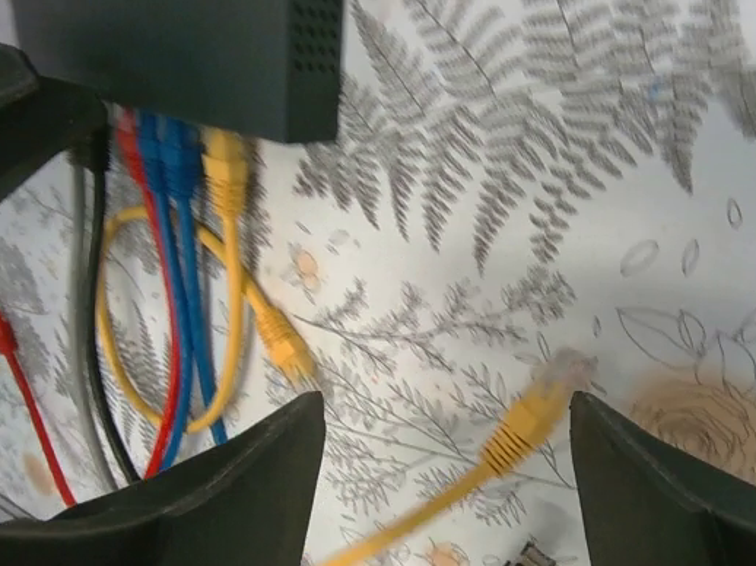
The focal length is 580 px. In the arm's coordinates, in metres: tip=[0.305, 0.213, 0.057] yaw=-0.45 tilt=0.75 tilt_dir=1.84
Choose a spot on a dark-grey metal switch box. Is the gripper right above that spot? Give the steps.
Dark-grey metal switch box: at (232, 53)
Where the gripper would land: (523, 351)
Gap right in the picture ≈ -0.091 m
Gap up in the picture ≈ 0.092 m
Picture right, in the arm's axes = (cos(yaw), sin(yaw)) = (cos(-0.45), sin(-0.45)) = (0.900, -0.435)
Picture up, in the arm's axes = (-sin(yaw), cos(yaw)) = (0.435, 0.900)
Move = gap right * picture right + gap up * picture up = -0.091 * (0.900, -0.435) + 0.092 * (0.435, 0.900) = (-0.042, 0.122) m
Target = tip + move = (0.305, 0.213) + (-0.042, 0.122) = (0.263, 0.335) m
Distance to move = sqrt((-0.042)^2 + 0.122^2) = 0.129 m
Lined up (within 0.02 m)? 0.129 >= 0.02, so no
